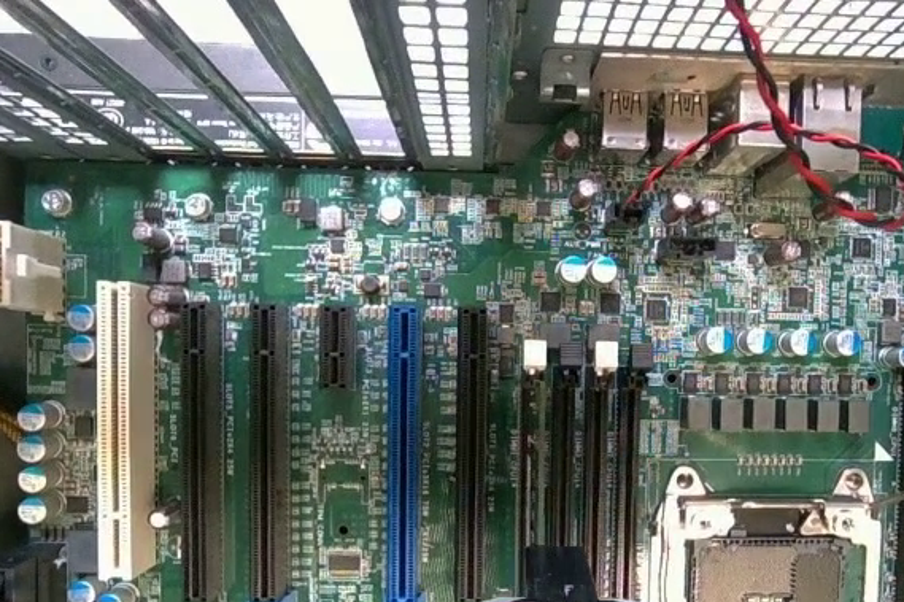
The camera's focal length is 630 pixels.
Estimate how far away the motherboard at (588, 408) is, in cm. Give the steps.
Physical size ≈ 27.0 cm
Edge pixels: (30, 455), (901, 383)
Apparent size = √((901 − 30)² + (455 − 383)²) = 874 px
Depth = focal length × physical size ÷ apparent size = 630 × 27.0 ÷ 874 = 19.5 cm
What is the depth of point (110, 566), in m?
0.178
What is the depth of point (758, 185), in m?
0.194
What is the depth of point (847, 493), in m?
0.202
